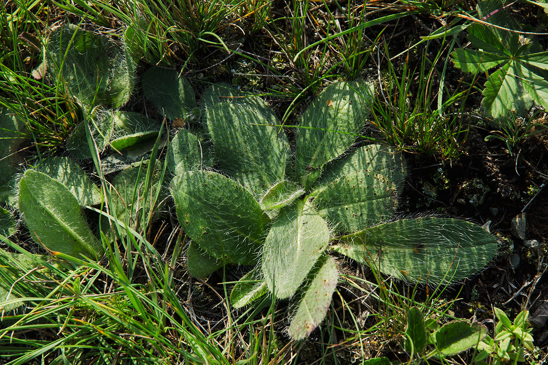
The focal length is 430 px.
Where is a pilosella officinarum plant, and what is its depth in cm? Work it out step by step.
Location: (307, 204)
Opposite edges: (170, 158), (485, 262)
Span in the image = sqrt((485 - 170)^2 + (262 - 158)^2) = 332 px
Real span: about 11.5 cm
Depth = focal length * real span / span in the image = 430 * 11.5 / 332 = 14.9 cm
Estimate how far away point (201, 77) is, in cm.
17.2
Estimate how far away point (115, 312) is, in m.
0.139
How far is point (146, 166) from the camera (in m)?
0.162
